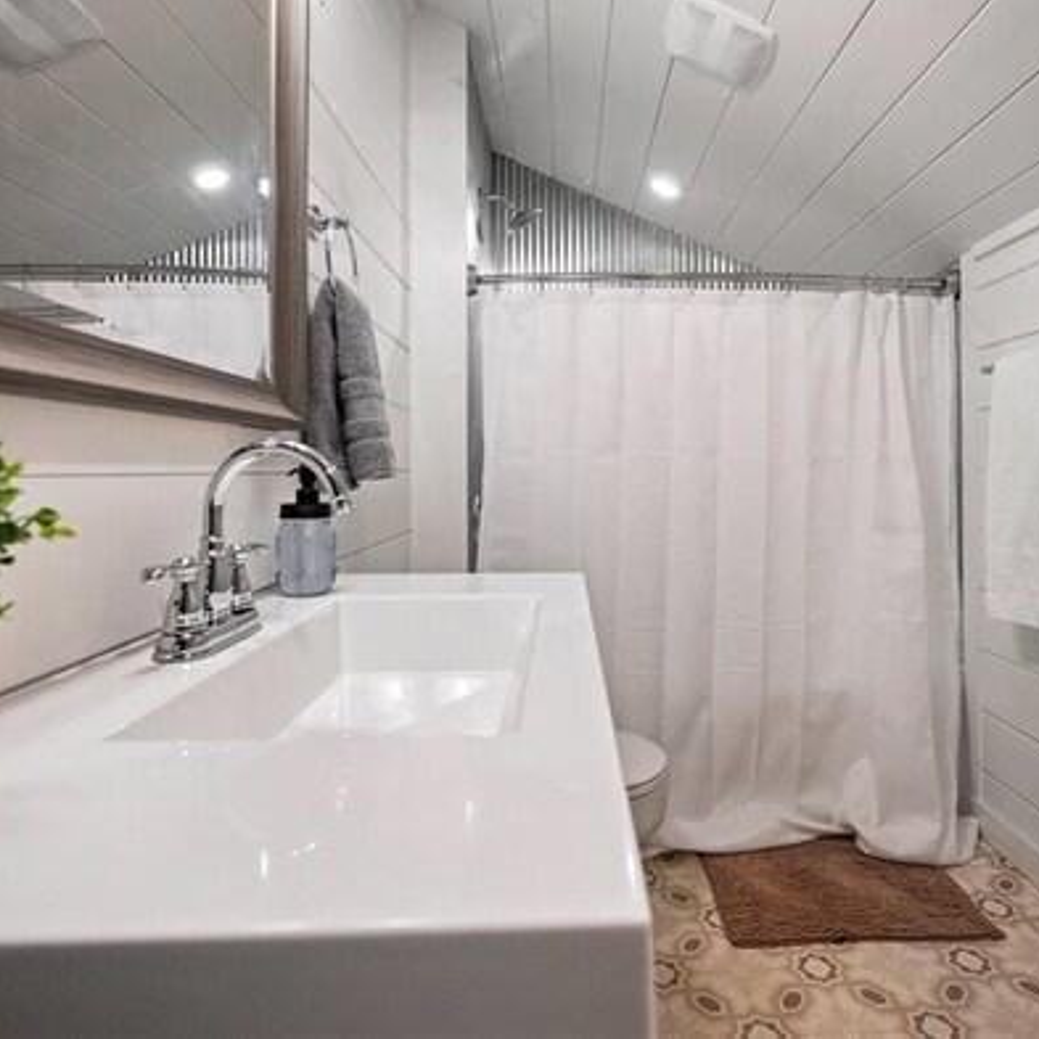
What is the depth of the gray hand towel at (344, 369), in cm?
112.1
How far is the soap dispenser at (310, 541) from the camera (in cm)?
95.5
